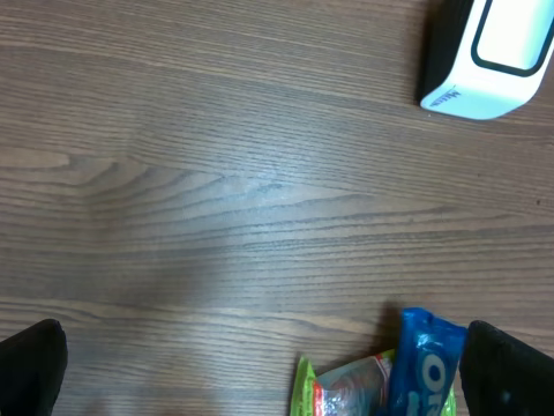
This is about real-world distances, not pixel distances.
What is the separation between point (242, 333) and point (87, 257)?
0.153m

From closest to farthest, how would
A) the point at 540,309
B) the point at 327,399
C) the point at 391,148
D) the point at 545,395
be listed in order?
the point at 545,395, the point at 327,399, the point at 391,148, the point at 540,309

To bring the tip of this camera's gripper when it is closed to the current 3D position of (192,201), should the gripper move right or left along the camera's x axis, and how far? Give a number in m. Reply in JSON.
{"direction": "left", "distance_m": 0.071}

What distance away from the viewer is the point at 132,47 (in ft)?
1.061

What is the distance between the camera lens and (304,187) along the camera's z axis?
0.358 meters

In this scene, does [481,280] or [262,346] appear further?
[481,280]

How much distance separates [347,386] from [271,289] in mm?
117

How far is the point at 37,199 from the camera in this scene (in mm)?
303

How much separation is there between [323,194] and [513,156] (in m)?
0.220

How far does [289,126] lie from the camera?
0.356 m

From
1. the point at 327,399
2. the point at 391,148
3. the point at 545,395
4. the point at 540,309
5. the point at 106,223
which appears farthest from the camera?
the point at 540,309

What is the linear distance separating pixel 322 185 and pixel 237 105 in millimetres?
110

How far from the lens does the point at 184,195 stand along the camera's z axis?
0.332 meters

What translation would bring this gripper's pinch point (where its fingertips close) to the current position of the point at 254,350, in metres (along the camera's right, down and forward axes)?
(-0.015, 0.098, 0.250)

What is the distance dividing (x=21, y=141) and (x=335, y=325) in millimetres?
324

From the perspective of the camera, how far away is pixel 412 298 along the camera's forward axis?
38.3 centimetres

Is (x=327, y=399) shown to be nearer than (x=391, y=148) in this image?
Yes

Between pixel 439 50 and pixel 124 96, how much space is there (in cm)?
29.6

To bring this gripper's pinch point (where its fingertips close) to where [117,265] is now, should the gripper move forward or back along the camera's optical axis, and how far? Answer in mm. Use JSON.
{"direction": "forward", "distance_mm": 222}

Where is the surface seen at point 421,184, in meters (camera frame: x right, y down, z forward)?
(0.146, -0.024, 0.388)

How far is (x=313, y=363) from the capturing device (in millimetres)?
358

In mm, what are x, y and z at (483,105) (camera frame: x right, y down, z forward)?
(197, -98, 367)

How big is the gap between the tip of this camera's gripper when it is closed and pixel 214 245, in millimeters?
248

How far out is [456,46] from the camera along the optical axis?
1.085 feet

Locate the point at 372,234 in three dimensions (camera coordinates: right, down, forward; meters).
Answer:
(0.093, 0.026, 0.374)

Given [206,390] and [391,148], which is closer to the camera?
[206,390]

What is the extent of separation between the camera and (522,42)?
0.333 meters
